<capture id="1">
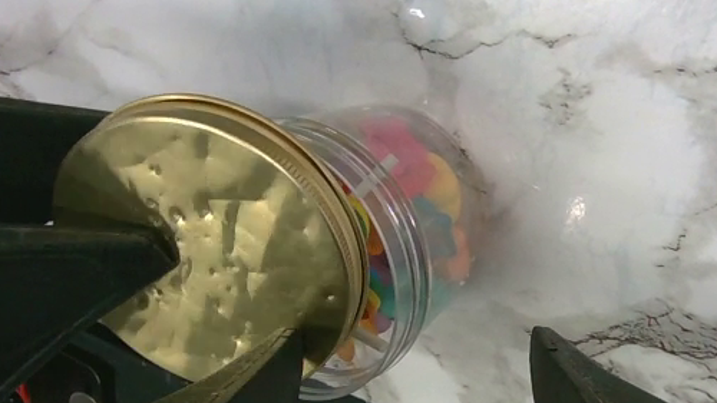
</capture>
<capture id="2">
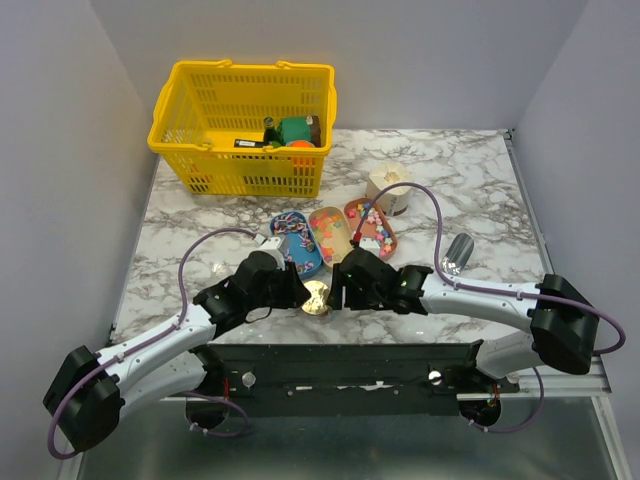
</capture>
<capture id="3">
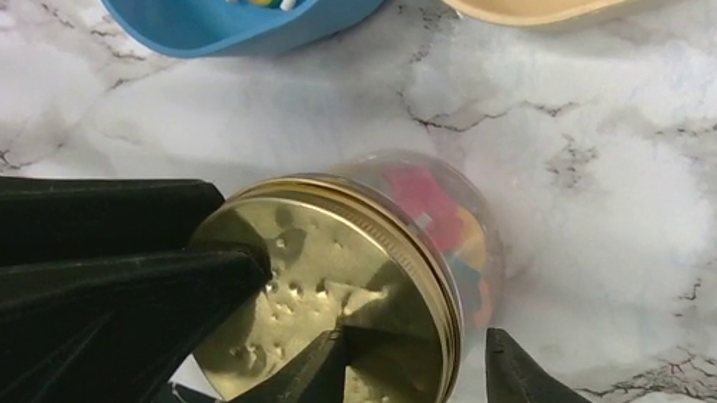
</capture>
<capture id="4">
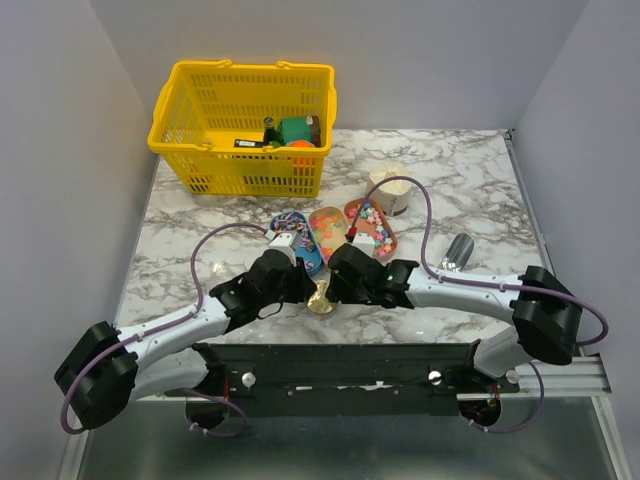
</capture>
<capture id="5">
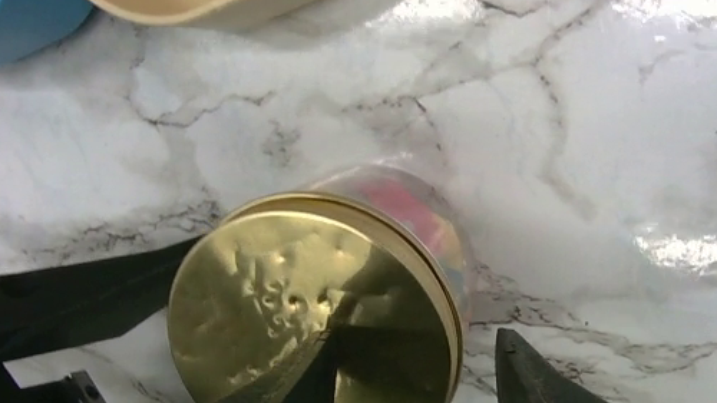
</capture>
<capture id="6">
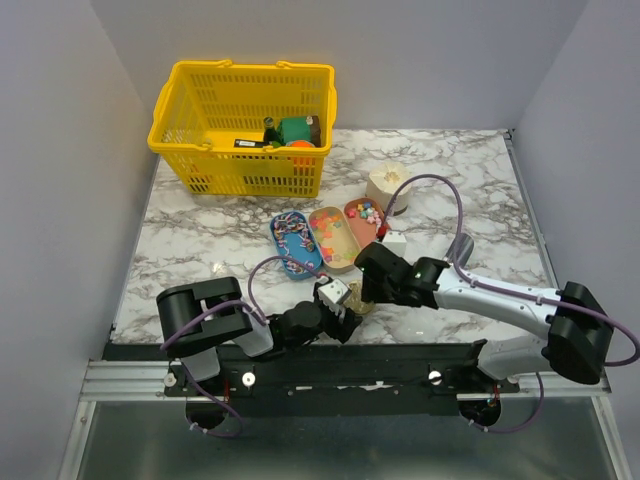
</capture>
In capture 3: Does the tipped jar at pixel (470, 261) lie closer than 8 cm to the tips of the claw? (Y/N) Y
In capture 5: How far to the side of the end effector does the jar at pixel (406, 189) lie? 0.4 cm left
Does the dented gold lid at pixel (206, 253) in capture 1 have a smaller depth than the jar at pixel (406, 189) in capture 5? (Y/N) Y
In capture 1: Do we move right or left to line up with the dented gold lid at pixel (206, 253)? Left
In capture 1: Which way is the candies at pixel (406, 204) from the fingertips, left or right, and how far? 0.2 cm left
